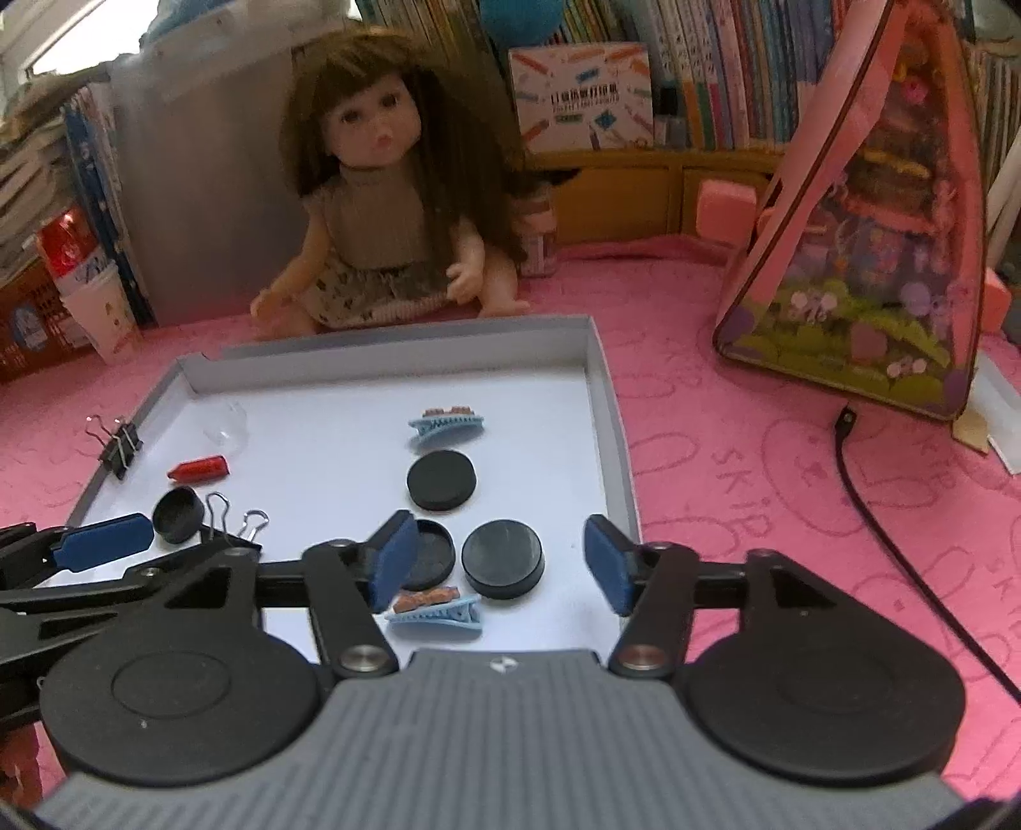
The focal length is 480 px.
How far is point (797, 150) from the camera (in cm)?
21.5
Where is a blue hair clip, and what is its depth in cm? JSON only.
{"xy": [434, 613], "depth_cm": 16.7}
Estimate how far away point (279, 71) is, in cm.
30.7
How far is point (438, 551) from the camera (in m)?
0.197
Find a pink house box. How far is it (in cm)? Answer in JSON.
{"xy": [861, 255], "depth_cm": 20.0}
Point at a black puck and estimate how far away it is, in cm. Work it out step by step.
Position in the image: (503, 559)
Edge pixels: (464, 573), (542, 547)
Apparent size = sqrt((542 - 464)**2 + (573 - 547)**2) = 82 px
Real size ~ 3.3 cm
Distance from the camera = focal length * real size / apparent size = 480 * 3.3 / 82 = 19.3 cm
